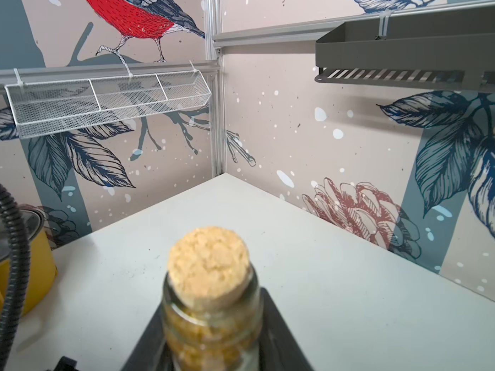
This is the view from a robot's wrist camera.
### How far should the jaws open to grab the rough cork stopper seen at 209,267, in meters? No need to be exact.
Roughly 0.02 m.

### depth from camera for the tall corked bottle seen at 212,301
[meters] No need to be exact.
Roughly 0.06 m.

